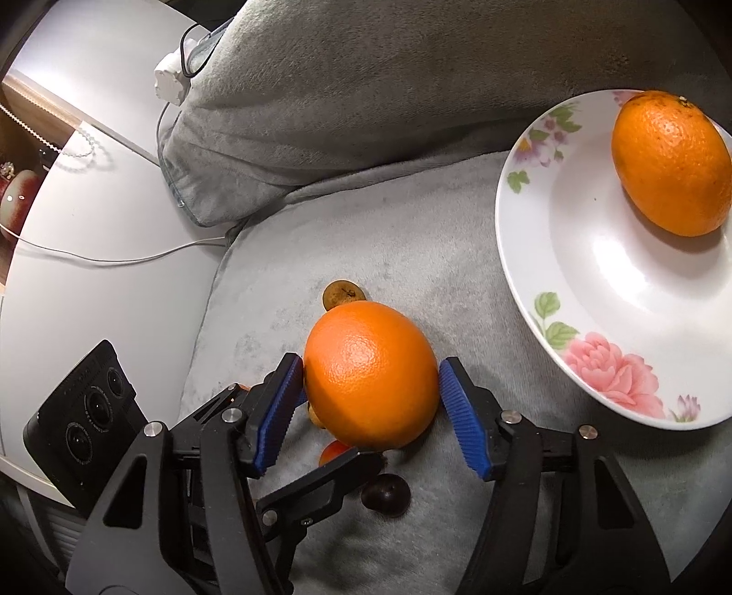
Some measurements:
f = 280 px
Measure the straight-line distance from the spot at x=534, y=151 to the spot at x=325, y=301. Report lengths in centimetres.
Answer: roughly 16.0 centimetres
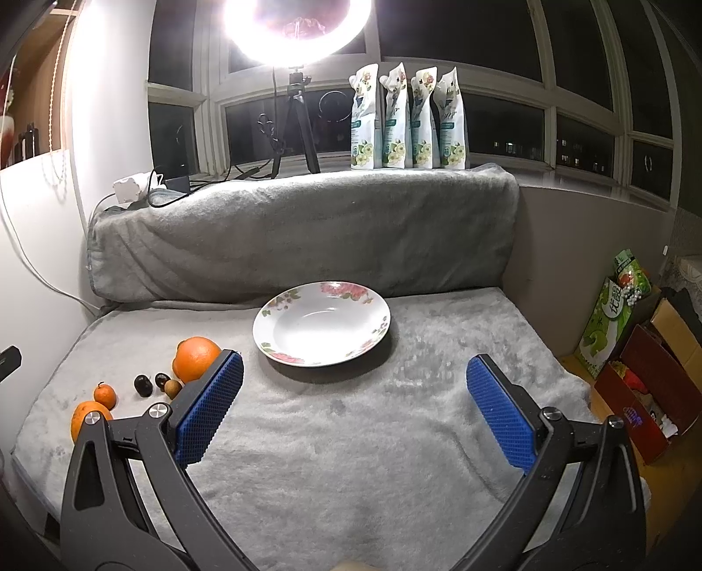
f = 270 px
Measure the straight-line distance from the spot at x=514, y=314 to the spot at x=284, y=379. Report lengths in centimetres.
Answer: roughly 32.8 centimetres
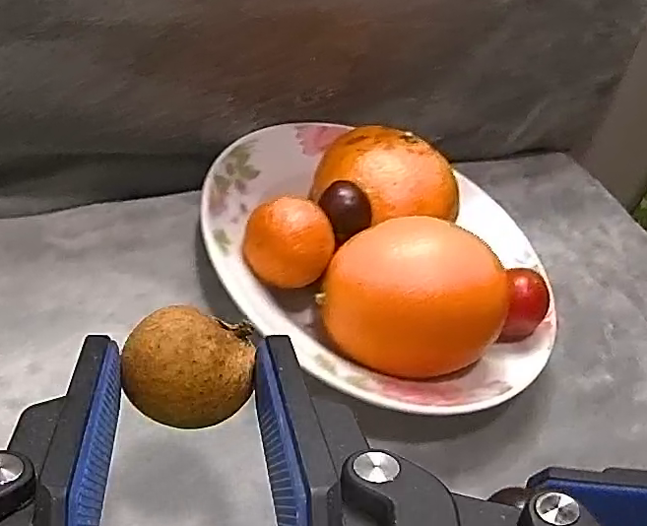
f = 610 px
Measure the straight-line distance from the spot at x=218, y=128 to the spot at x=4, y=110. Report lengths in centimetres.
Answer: roughly 10.3 centimetres
